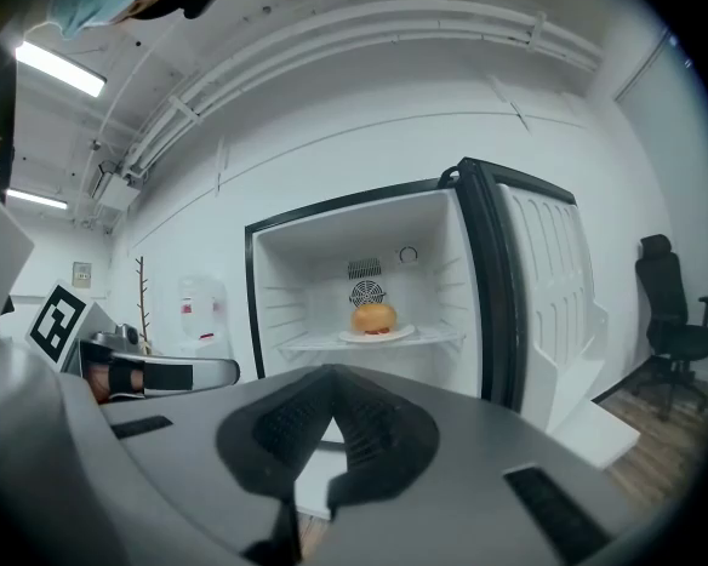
**What's the camera's distance to pixel <301, 255>?
a) 833 mm
b) 473 mm**
b

**Of pixel <357, 166> and pixel <189, 247>, which lies nearer to the camera?
a) pixel <357, 166>
b) pixel <189, 247>**
a

**Is pixel <286, 193> at less than 500 mm from the camera?
a) Yes
b) No**
b

**Who's farther from the camera here, pixel <468, 201> or pixel <268, 164>?
a) pixel <468, 201>
b) pixel <268, 164>**
b

**Find the depth of pixel <270, 188>.
a) 1113 mm
b) 575 mm**
a

**Between pixel <468, 201> and pixel <270, 188>, what's the distance?
a) 2249 mm
b) 1277 mm
c) 726 mm**
b

**How much is the distance from pixel <286, 193> to pixel <189, 247>?
a) 629 mm
b) 208 mm
c) 1094 mm
d) 361 mm**
c

